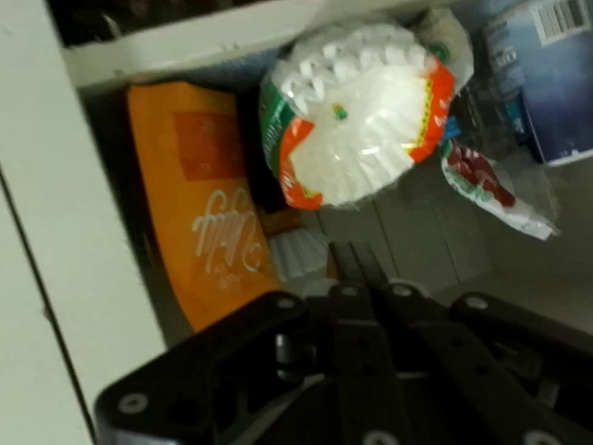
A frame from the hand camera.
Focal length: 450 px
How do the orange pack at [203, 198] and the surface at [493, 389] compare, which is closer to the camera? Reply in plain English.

Of the surface at [493, 389] and the orange pack at [203, 198], the one nearer the lens is the surface at [493, 389].

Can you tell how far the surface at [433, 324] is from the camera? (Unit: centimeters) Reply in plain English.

The surface at [433, 324] has a depth from the camera of 10.6 centimeters.

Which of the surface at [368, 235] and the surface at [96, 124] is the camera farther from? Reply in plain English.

Comparing the surface at [96, 124] and the surface at [368, 235], the more distant object is the surface at [368, 235].

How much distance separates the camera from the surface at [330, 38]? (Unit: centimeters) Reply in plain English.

Along the camera's viewing axis, the surface at [330, 38] is 27.8 centimeters out.

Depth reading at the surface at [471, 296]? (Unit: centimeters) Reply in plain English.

Judging by eye, the surface at [471, 296] is 12.7 centimeters from the camera.

